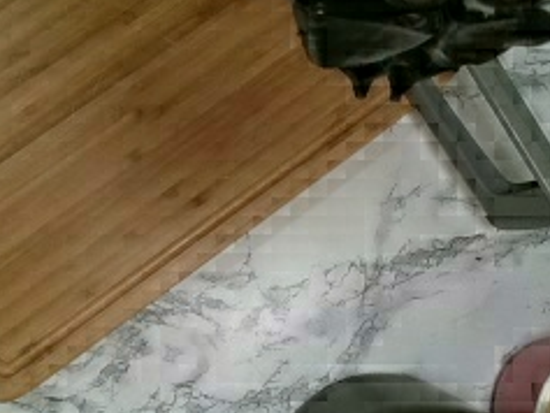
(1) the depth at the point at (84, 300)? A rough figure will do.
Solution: 48cm.
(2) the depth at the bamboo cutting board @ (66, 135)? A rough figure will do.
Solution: 49cm.
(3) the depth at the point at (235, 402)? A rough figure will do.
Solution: 50cm.
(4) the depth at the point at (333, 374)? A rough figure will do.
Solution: 50cm.
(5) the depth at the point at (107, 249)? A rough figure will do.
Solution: 48cm.
